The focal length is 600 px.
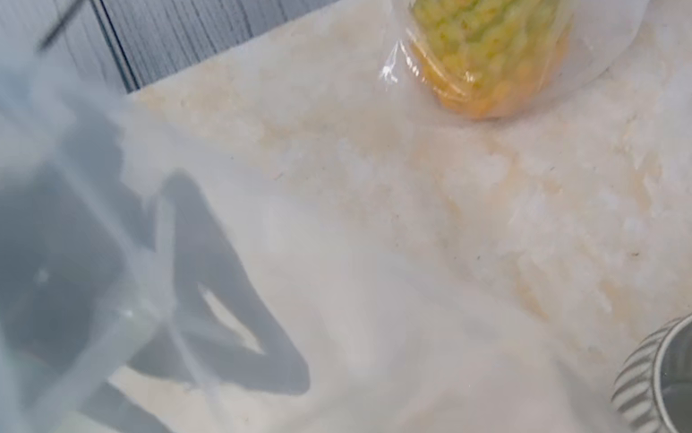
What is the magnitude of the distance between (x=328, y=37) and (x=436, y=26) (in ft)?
0.48

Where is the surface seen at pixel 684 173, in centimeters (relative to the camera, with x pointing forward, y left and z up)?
(41.6, -23.6, 2.6)

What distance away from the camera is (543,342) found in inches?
14.61

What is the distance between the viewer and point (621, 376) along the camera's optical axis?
1.093 ft

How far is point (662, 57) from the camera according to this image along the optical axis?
46.9 centimetres

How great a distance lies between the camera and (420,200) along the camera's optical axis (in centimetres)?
44.5

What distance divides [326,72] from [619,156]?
234 mm

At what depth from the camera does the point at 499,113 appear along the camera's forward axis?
449 millimetres

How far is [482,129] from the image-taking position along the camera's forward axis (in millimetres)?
466

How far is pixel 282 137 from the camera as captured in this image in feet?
1.62

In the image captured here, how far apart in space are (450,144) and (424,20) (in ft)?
0.28

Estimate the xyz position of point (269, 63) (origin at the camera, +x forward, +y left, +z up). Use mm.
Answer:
(535, 60, 109)

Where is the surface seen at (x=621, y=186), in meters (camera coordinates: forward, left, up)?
(0.420, -0.193, 0.017)

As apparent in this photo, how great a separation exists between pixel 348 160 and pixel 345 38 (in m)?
0.11

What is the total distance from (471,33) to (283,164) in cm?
16.4

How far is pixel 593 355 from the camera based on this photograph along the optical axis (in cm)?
36.2

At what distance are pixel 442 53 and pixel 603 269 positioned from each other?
17.0cm

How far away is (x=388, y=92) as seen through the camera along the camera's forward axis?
0.50 meters
